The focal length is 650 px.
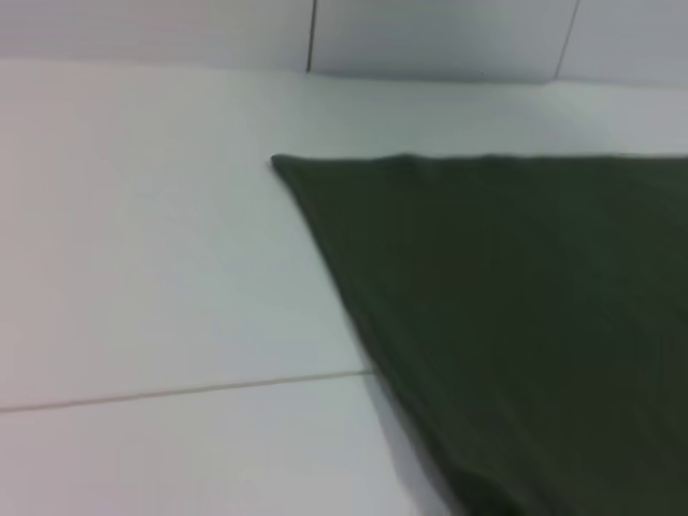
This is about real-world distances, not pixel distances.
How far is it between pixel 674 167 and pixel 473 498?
0.54 meters

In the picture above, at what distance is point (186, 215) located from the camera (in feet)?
1.68

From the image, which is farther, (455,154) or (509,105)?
(509,105)

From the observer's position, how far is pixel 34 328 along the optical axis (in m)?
0.38

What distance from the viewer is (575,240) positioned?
549 millimetres

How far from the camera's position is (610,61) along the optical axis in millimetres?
957

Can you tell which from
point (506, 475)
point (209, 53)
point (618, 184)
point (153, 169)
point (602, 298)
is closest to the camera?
point (506, 475)

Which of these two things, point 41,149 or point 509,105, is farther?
point 509,105

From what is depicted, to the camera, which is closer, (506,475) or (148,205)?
(506,475)

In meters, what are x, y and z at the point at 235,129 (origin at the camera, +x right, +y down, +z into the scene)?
(-0.102, -0.135, 0.666)

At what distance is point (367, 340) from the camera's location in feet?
1.34

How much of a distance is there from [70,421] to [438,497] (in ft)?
0.60

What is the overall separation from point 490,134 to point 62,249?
482mm

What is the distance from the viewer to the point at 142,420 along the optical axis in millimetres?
334

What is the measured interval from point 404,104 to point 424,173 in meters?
0.20

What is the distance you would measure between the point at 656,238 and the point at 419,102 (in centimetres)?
34.5

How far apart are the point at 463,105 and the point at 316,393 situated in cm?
55.4

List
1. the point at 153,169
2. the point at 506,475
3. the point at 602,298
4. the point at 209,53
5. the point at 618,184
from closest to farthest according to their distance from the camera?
the point at 506,475
the point at 602,298
the point at 153,169
the point at 618,184
the point at 209,53

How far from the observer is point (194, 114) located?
687 mm

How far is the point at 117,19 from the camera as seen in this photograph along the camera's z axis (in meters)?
0.76

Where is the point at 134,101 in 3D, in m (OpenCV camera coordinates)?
(-0.213, -0.169, 0.696)

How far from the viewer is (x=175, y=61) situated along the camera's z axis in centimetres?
79.9

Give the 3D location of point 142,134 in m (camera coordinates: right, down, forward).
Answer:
(-0.185, -0.121, 0.629)
